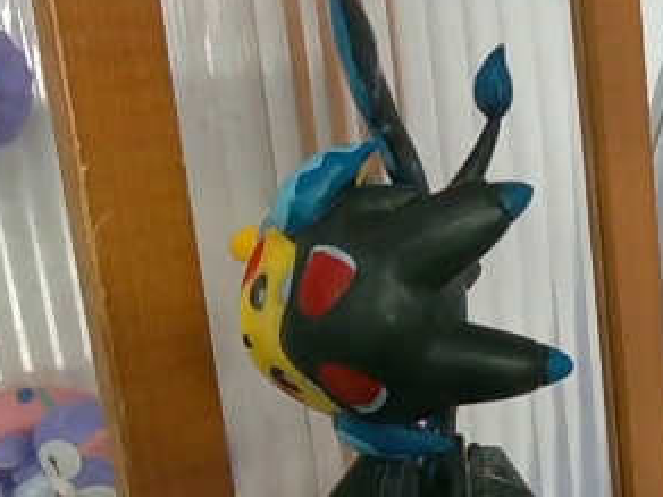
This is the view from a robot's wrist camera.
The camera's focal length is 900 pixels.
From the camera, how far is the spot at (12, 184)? 0.300 m
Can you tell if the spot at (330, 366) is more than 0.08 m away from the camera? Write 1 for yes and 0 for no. 1
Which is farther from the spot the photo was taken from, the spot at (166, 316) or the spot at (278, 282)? The spot at (166, 316)
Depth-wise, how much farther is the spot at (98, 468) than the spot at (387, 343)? 0.149 m
